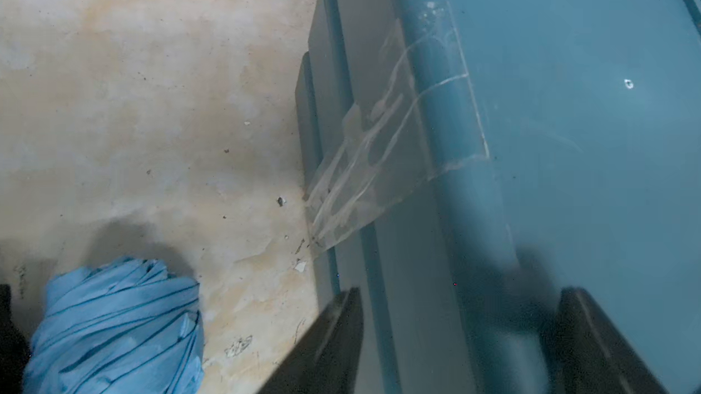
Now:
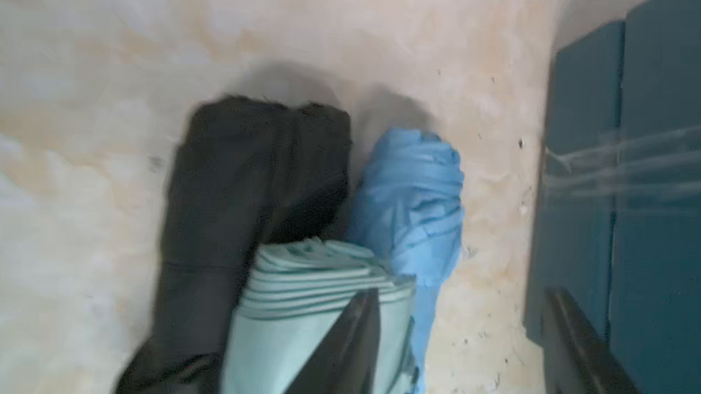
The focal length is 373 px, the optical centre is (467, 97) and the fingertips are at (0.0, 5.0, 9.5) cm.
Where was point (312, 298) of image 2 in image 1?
out of view
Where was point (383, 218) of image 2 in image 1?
out of view
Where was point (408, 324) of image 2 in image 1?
out of view
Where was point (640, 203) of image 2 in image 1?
[338, 232]
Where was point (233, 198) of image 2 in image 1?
out of view
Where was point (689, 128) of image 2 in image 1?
[339, 152]
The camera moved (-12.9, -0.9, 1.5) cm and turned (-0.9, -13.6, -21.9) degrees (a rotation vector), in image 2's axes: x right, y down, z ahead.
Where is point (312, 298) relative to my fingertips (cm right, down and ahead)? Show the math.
Same point in image 1: out of view, so can't triangulate
Depth: about 14.1 cm
Right of the camera: about -5.9 cm
Down from the camera: about 7.1 cm
From the fingertips = (right, down, depth) - fingertips = (-5.9, 7.1, 14.1) - (0.0, 5.0, 9.5) = (-5.9, 2.1, 4.6) cm
Between the fingers? no
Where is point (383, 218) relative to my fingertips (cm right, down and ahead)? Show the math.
Same point in image 1: out of view, so can't triangulate
Depth: about 19.2 cm
Right of the camera: about -4.3 cm
Down from the camera: about 5.8 cm
From the fingertips = (right, down, depth) - fingertips = (-4.3, 5.8, 19.2) - (0.0, 5.0, 9.5) = (-4.3, 0.8, 9.7) cm
Between the fingers? no
